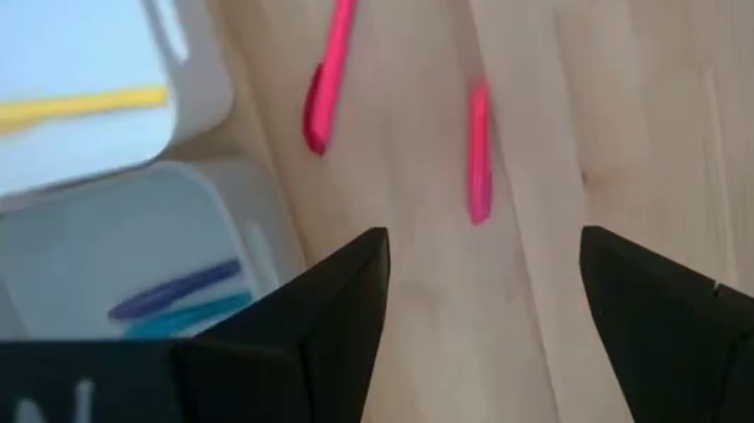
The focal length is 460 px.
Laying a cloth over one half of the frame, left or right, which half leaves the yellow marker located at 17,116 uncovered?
Right.
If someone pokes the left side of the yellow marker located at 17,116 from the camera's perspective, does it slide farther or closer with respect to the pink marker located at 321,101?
Closer.
